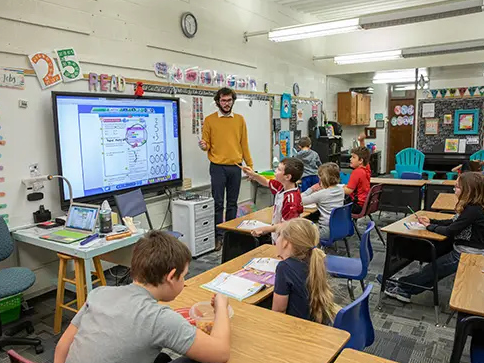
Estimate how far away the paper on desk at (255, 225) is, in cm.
346.9
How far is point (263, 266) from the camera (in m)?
2.400
